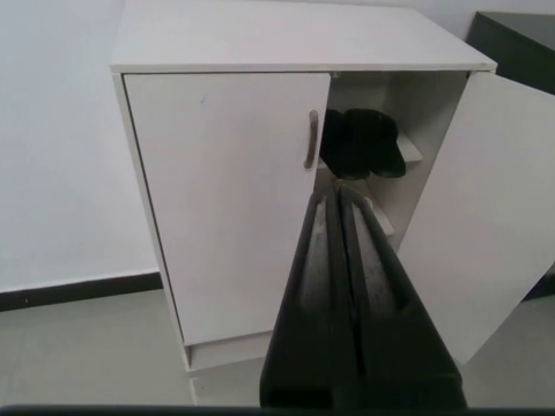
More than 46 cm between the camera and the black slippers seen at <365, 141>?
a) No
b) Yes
b
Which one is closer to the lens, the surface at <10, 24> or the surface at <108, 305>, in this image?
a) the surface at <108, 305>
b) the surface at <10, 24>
b
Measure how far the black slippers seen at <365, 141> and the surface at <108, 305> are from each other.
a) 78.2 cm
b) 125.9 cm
a
